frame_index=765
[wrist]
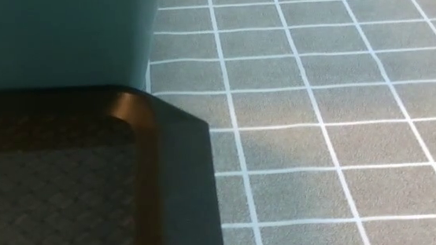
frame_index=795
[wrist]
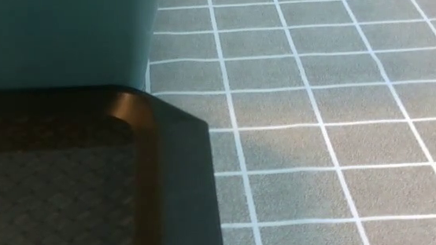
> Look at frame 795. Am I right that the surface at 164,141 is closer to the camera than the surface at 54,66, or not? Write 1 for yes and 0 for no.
1
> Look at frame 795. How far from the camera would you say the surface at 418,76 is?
about 0.429 m
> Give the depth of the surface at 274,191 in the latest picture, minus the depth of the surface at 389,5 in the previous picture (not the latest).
-0.164 m
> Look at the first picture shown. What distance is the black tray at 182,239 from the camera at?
about 0.268 m
